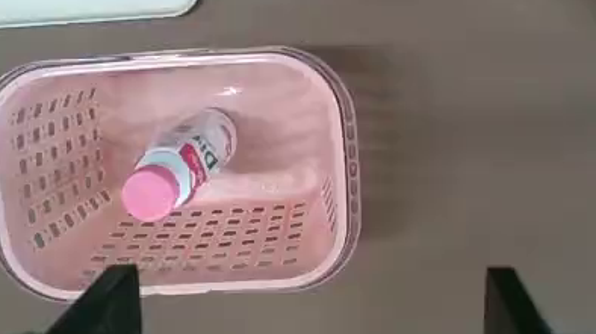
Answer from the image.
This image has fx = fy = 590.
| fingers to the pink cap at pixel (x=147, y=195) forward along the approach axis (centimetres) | 26.7 |
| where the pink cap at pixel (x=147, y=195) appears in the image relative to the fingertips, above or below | above |
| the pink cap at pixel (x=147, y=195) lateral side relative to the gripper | left |
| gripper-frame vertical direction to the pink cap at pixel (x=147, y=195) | down |
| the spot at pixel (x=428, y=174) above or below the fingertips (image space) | above |
